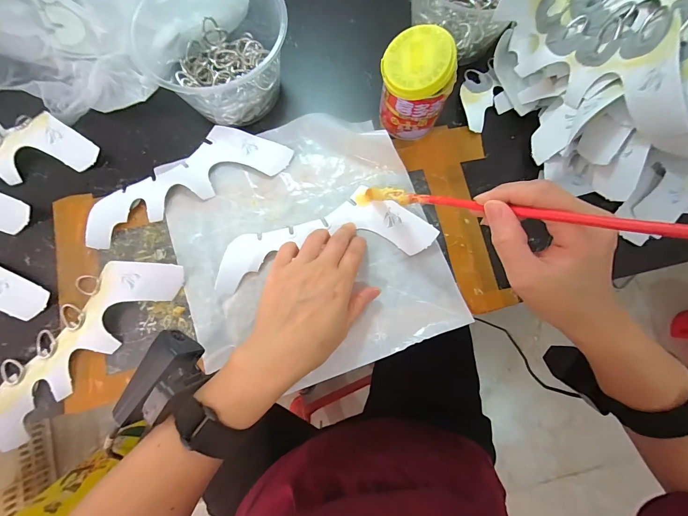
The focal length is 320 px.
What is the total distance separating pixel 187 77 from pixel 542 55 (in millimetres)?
376

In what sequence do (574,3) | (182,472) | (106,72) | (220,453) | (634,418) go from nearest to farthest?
(182,472), (634,418), (574,3), (106,72), (220,453)

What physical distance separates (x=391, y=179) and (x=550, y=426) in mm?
1061

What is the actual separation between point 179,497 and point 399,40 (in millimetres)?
413

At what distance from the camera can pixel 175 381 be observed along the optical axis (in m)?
0.23

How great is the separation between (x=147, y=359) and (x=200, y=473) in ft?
0.30

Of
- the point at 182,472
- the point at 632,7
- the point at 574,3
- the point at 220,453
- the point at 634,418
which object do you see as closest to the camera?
the point at 182,472

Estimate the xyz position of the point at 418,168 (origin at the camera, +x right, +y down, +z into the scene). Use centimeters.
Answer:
(8.3, -9.9, 36.1)

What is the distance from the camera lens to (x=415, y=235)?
1.089ft

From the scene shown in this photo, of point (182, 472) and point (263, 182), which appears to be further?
point (263, 182)

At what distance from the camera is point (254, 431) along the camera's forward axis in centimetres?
55.0

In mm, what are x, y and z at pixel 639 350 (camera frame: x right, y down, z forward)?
(203, 63, 223)

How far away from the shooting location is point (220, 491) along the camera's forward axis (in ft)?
1.64

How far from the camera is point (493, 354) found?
100.6 centimetres

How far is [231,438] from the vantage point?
0.54 metres

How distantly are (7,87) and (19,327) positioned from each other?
281mm

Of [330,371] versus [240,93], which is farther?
[240,93]

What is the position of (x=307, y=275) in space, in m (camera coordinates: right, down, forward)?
(-0.031, 0.015, 0.274)

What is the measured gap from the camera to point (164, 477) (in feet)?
0.73

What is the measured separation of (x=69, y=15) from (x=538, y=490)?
139.3 centimetres

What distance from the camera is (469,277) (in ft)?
1.09

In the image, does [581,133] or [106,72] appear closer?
[581,133]

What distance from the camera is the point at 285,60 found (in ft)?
1.29
